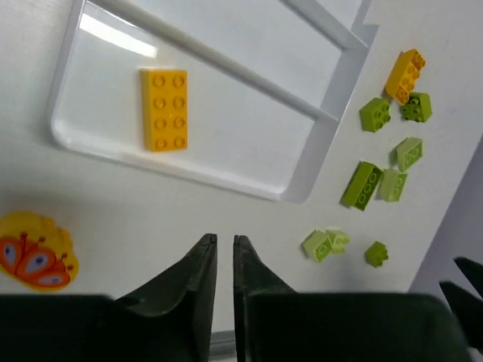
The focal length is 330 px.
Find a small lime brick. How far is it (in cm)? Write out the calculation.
Location: (375, 115)
Edges: (366, 104), (383, 124)
Size in pixels = sqrt((383 - 366)^2 + (124 - 104)^2) = 26 px
True size ≈ 3.4 cm
Depth = focal length * true size / size in pixels = 330 * 3.4 / 26 = 43.2 cm
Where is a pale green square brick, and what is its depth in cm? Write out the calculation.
Location: (391, 186)
Edges: (387, 201), (396, 171)
Size in pixels = sqrt((396 - 387)^2 + (201 - 171)^2) = 31 px
True size ≈ 4.8 cm
Depth = focal length * true size / size in pixels = 330 * 4.8 / 31 = 51.1 cm
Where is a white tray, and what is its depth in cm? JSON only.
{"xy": [274, 66], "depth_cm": 32.4}
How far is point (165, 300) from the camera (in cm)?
7.5
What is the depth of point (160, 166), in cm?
29.5
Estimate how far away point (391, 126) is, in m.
0.474
